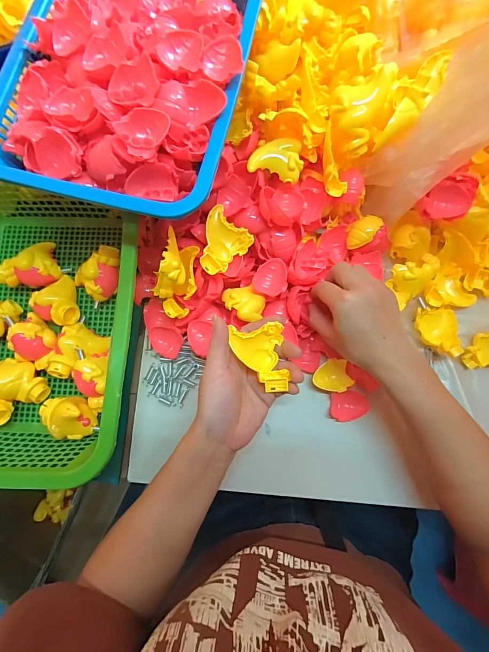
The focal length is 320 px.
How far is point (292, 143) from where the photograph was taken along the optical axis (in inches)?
13.61

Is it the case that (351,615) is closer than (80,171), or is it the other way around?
(351,615)

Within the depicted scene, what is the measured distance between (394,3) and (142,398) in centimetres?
52.1

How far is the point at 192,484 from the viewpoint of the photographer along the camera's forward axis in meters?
0.29

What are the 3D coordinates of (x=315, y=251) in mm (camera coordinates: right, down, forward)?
(84, -88, 378)

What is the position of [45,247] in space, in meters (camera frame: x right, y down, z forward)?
(-0.261, -0.103, 0.419)

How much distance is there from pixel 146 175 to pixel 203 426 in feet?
0.76

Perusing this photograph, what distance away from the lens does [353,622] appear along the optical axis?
0.25 meters

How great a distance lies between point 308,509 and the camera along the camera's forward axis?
397 mm

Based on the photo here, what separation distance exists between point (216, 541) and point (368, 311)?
328 millimetres

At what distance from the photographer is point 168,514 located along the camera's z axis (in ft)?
0.94

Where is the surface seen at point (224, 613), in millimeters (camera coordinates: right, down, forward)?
(-16, 223, 249)

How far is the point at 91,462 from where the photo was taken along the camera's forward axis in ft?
1.01

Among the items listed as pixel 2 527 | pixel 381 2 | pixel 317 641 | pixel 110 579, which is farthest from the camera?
pixel 2 527

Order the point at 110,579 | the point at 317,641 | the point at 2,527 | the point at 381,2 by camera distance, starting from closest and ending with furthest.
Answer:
the point at 317,641 → the point at 110,579 → the point at 381,2 → the point at 2,527

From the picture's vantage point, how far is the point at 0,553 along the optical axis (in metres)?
0.87

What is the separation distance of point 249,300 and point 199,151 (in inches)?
6.34

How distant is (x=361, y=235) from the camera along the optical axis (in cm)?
37.6

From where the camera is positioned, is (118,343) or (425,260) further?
(425,260)

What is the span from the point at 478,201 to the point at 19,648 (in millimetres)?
563

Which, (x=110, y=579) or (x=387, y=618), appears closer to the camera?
(x=387, y=618)

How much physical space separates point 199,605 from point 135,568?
6.7 centimetres

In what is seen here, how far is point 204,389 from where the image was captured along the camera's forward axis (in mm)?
289
